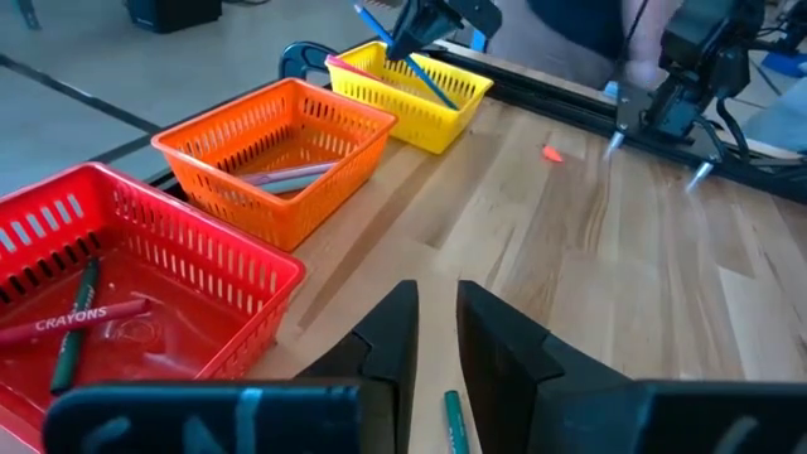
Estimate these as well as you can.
| fingertips to the green stick @ [450, 418] | 5 in. |
